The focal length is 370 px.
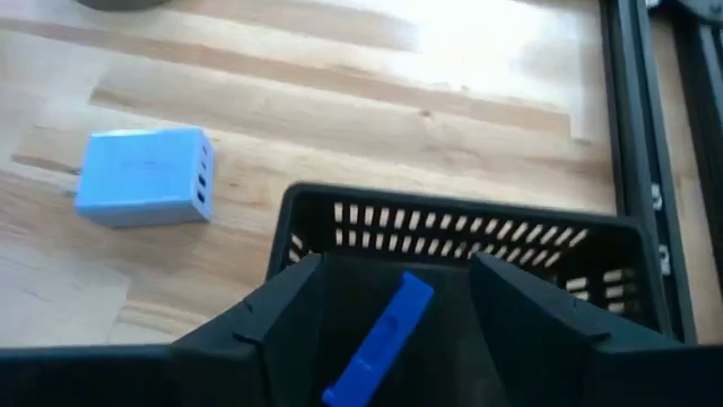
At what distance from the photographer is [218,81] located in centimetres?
23.7

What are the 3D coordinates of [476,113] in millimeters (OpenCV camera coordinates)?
(69, -58, 236)

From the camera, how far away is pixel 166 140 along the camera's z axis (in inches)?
7.45

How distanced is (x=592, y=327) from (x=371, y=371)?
0.10 m

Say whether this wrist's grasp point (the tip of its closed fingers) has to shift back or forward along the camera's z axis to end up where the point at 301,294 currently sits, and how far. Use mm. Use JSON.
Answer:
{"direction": "back", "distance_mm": 30}

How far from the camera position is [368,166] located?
21.8 centimetres

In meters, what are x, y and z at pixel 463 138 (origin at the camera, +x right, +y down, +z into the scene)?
(0.059, -0.040, 0.228)

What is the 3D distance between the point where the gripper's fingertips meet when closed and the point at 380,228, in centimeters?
6.3

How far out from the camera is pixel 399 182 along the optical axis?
0.21 m

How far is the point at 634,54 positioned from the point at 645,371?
261mm

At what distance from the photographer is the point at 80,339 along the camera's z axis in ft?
0.58

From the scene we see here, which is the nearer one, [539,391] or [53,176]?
[539,391]

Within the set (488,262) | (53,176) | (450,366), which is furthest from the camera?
(53,176)

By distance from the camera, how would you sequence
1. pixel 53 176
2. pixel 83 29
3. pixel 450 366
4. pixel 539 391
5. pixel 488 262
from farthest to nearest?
pixel 83 29, pixel 53 176, pixel 450 366, pixel 488 262, pixel 539 391

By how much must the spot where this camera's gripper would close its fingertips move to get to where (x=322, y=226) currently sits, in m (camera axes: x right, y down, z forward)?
(-0.033, -0.007, 0.064)

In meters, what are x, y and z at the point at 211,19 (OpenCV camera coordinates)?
(-0.112, -0.130, 0.257)

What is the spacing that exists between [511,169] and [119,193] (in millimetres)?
214

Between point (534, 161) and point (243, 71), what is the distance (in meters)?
0.20

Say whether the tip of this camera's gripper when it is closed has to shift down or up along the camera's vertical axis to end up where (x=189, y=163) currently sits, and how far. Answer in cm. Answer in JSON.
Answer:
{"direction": "up", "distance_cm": 3.9}

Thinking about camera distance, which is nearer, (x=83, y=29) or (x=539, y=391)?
(x=539, y=391)

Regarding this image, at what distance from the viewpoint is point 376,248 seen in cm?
18.8

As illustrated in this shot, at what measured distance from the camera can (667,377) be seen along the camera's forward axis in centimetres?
4.5

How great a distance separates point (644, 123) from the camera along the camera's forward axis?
0.715ft

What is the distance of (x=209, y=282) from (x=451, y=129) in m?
0.17

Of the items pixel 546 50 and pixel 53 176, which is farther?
pixel 546 50

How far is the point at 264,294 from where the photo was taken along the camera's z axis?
77 mm
